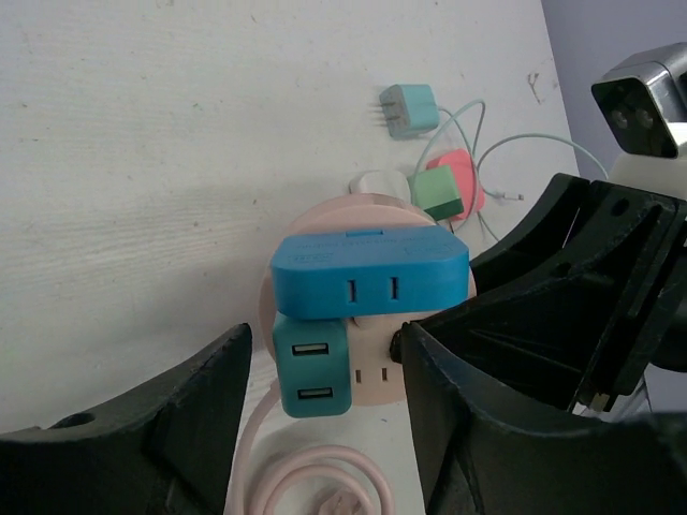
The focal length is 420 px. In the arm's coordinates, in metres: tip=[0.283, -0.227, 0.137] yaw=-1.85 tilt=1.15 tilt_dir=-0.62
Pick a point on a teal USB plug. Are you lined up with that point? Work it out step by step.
Teal USB plug: pixel (311, 348)
Spot straight below the gripper: (327, 330)
Offset right in the image: about -0.005 m
Offset up in the image: about -0.007 m
Image right, in the arm's axes = (cos(yaw), sin(yaw)) = (cos(-1.85), sin(-1.85)) = (-0.276, -0.961)
Image up, in the arm's axes = (-sin(yaw), cos(yaw)) = (0.961, -0.276)
Move = offset right * image right + offset up * image up = -0.005 * (-0.276, -0.961) + (-0.007) * (0.961, -0.276) = (-0.005, 0.007) m
Target = tip + move = (0.283, -0.227) + (-0.005, 0.007) = (0.278, -0.220) m
Distance to move = sqrt((-0.005)^2 + 0.007^2) = 0.009 m
Lined up (within 0.02 m)? 0.009 < 0.02, so yes
